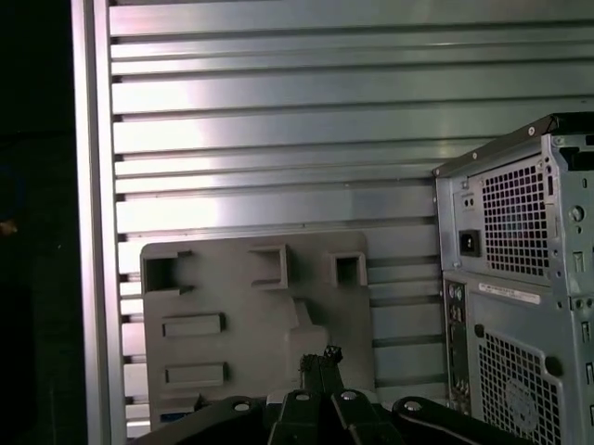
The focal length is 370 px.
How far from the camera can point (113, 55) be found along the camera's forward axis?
367 millimetres

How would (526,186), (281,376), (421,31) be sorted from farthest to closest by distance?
1. (421,31)
2. (281,376)
3. (526,186)

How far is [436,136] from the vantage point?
1.221 ft

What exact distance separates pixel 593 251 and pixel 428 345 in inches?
7.79

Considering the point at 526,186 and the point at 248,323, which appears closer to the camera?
the point at 526,186

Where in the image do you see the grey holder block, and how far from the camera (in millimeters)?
(251, 324), 353 millimeters

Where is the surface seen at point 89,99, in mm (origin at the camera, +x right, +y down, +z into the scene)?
(-206, -128, 364)

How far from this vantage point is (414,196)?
36.9cm

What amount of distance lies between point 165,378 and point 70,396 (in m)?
1.06

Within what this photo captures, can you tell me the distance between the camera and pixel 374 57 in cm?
37.3

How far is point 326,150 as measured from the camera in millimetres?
369

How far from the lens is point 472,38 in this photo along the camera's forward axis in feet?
1.24

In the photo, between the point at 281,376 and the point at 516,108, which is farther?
the point at 516,108

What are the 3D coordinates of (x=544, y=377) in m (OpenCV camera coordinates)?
(0.151, 0.091, 0.221)

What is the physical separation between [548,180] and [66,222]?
1.29 meters

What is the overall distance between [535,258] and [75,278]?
1251mm

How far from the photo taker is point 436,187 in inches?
14.22

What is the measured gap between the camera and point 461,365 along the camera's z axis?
0.33 m
